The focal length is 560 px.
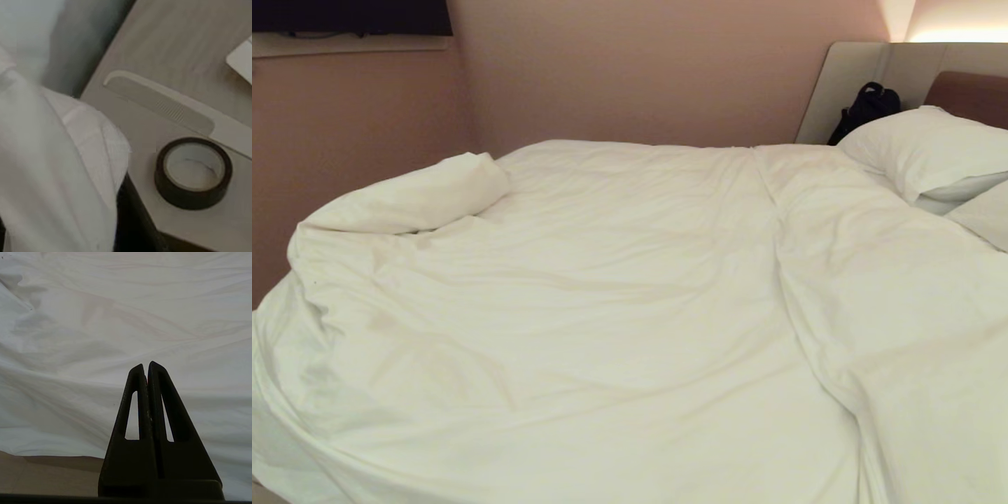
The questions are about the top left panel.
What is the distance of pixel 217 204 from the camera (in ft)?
1.45

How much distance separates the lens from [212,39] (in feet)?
1.81

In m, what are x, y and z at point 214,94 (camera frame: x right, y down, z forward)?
(0.073, -0.026, 0.509)

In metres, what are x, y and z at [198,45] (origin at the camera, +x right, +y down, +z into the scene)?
(0.063, -0.074, 0.547)

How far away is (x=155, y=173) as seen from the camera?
1.457ft

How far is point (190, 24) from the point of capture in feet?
1.85

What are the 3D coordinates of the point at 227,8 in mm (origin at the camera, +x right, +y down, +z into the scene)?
(94, -113, 580)

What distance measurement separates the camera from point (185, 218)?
43.1cm

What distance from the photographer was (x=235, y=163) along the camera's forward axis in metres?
0.47

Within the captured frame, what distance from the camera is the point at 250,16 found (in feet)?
1.89

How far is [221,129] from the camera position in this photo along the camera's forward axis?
48.5cm

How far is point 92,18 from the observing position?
0.57 meters
